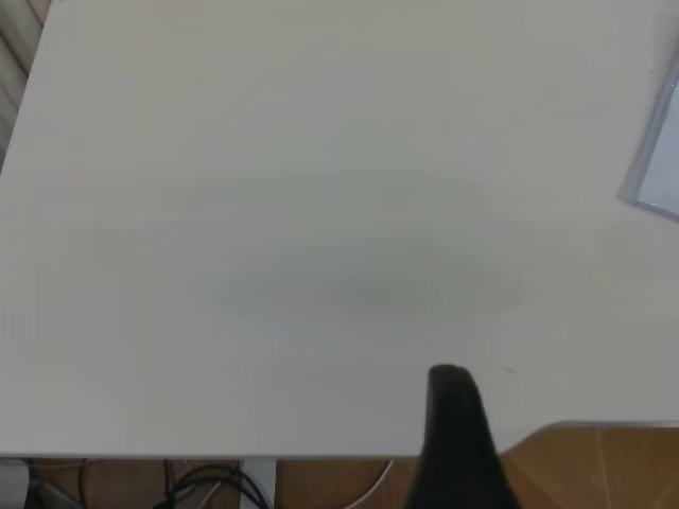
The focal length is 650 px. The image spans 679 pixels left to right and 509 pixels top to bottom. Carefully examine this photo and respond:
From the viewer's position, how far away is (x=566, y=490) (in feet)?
3.793

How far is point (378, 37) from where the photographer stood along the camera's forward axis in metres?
0.603

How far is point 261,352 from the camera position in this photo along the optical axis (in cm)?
46.6

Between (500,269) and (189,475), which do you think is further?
(189,475)

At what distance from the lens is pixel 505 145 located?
1.808 feet

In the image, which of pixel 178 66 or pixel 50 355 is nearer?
pixel 50 355

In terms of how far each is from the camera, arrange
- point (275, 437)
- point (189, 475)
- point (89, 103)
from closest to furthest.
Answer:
point (275, 437) → point (89, 103) → point (189, 475)

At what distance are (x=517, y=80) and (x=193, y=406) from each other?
15.36 inches

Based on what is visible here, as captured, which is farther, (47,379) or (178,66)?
(178,66)

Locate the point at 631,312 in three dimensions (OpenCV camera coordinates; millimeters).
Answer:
(211, 37, 485)

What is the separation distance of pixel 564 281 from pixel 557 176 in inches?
3.76

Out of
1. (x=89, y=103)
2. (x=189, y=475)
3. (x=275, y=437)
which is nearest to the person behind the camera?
(x=275, y=437)

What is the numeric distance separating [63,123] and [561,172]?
42.0 centimetres

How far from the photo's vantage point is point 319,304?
0.483 meters

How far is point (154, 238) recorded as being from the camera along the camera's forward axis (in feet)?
1.663

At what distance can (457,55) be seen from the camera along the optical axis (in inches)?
23.39

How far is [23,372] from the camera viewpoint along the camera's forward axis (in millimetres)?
460

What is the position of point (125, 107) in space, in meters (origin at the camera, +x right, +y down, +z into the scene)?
(-0.190, -0.133, 0.563)

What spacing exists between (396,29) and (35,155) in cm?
33.5

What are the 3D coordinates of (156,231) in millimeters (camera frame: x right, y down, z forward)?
(-149, -24, 509)

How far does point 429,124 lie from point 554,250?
152mm

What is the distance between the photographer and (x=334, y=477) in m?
1.125

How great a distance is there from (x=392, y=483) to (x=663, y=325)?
0.738 metres
